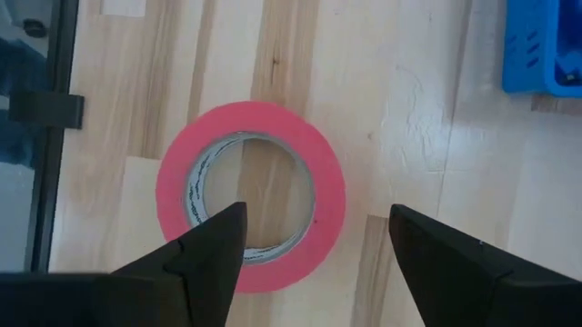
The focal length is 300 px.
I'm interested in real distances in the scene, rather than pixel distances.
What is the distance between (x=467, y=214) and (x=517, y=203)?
3.0cm

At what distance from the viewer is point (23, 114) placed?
213 mm

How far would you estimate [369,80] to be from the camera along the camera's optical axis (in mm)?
189

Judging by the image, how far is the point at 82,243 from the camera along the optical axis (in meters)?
0.216

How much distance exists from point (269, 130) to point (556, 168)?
173 mm

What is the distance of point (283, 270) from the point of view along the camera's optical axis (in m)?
0.170

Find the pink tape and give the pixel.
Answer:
[249,196]

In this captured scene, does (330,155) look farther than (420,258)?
Yes

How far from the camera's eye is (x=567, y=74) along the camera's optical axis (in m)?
0.160

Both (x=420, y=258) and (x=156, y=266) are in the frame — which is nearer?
(x=156, y=266)

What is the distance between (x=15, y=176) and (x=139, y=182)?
0.336ft

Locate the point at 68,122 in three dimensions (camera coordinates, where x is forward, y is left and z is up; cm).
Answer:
(21.2, 16.3, 3.2)

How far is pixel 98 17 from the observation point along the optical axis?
21.2cm

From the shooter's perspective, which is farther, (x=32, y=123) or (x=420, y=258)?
(x=32, y=123)

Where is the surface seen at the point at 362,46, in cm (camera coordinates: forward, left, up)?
(18.9, -4.5, 7.7)

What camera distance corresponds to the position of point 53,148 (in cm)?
21.6

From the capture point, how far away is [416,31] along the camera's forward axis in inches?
7.28

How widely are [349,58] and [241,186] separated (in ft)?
0.363
